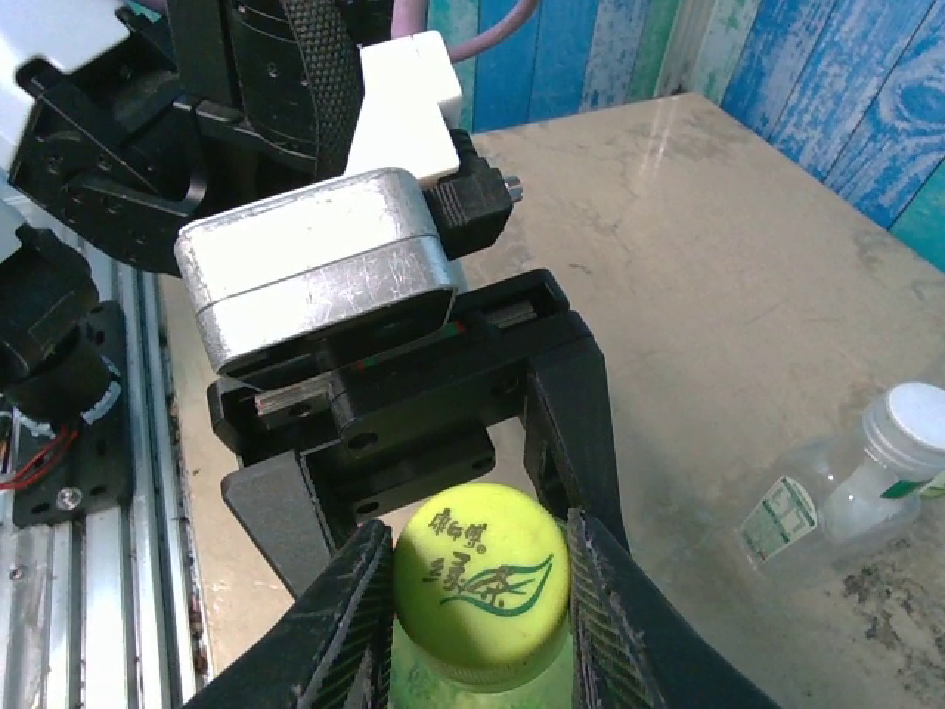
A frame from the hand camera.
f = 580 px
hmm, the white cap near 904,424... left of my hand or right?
right
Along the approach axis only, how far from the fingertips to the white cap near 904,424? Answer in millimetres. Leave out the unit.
146
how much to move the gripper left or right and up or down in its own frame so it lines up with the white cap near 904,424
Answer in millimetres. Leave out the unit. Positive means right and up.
(191, -75)
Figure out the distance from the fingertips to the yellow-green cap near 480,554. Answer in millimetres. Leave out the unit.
5
